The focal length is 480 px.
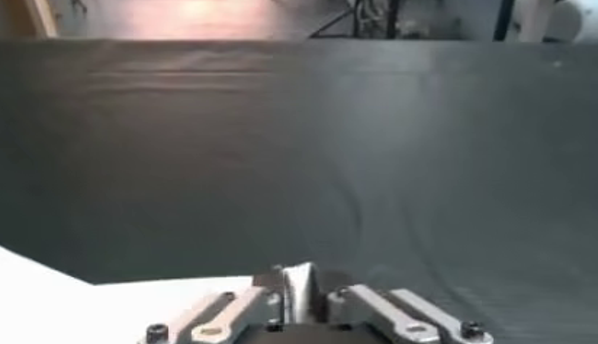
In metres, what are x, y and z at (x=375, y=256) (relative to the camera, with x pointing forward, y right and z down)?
(0.246, 0.039, 0.043)

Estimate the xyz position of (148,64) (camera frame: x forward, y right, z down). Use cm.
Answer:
(42.8, -13.7, -9.8)

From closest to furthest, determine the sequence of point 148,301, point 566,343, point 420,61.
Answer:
point 566,343, point 148,301, point 420,61

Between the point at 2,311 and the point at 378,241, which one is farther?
the point at 378,241

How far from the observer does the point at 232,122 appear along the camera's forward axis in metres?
0.348

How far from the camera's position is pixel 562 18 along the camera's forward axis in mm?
2351

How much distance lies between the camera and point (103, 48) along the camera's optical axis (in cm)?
45.9

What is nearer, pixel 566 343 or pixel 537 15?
pixel 566 343

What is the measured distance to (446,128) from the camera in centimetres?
34.0

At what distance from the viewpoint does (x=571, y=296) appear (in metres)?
0.226

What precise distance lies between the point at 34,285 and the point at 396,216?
0.190m

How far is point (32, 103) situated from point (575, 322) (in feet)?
1.288

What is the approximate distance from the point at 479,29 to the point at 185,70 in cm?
254.3

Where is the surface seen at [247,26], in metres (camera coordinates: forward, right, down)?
(2.758, -0.302, -0.845)

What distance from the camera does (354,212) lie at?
0.893 ft

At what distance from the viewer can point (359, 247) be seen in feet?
0.824

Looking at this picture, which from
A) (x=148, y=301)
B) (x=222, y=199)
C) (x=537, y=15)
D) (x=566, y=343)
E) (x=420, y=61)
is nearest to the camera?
(x=566, y=343)

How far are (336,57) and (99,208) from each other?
252mm

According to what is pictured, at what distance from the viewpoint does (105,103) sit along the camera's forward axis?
0.373 m

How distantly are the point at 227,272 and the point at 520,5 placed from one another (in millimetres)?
2770

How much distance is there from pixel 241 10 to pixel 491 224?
2.961 meters

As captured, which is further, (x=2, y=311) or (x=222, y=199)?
(x=222, y=199)

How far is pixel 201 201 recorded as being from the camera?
0.281 m
